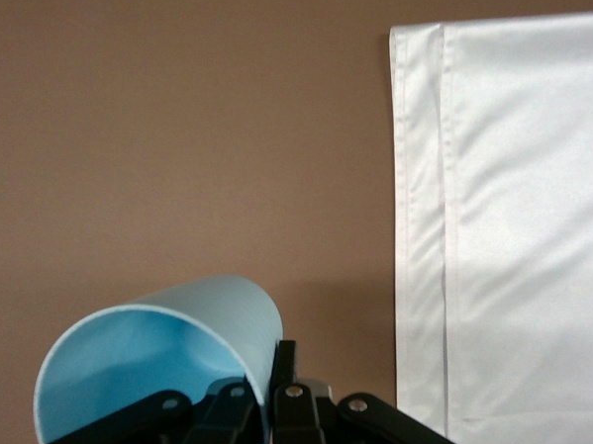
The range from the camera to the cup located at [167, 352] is 179 millimetres.
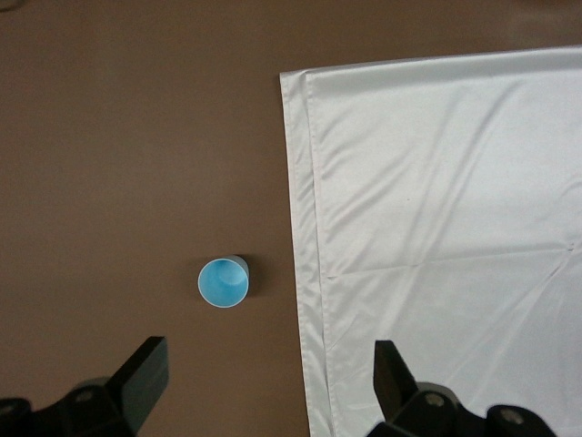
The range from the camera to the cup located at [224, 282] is 617 millimetres.
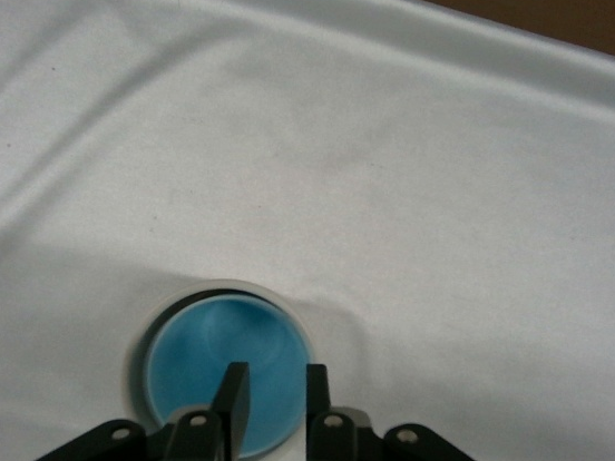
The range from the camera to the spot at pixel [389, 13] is 312 millimetres.
